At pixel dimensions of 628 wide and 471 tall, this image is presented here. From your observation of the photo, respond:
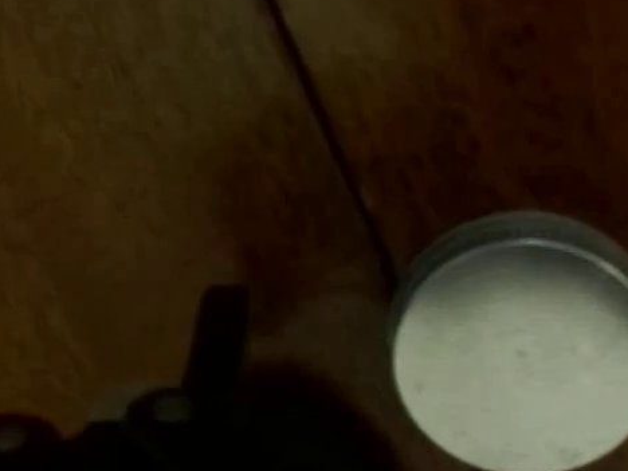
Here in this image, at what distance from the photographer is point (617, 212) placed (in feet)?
0.520

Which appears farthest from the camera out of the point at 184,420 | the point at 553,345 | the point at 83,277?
the point at 83,277

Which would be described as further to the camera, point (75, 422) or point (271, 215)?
point (75, 422)

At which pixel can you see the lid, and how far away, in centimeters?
(526,356), 15.7 centimeters

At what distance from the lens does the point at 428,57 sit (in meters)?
0.154

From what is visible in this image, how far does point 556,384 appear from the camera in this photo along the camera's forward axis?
0.516 ft

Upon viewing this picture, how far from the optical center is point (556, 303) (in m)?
0.153

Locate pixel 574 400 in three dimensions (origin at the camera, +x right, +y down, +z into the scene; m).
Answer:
(0.041, 0.026, 0.158)

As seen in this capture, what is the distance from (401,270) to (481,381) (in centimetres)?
2.3

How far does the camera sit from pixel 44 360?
183mm

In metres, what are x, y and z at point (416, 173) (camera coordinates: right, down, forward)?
(0.017, -0.010, 0.161)

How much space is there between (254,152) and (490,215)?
0.132ft

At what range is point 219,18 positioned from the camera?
0.156 m

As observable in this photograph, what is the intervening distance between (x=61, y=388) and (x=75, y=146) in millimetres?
48

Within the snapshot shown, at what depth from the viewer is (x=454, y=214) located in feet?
0.532

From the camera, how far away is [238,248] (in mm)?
170

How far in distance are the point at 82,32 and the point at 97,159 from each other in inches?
0.84

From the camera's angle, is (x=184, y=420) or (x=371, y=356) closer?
(x=184, y=420)
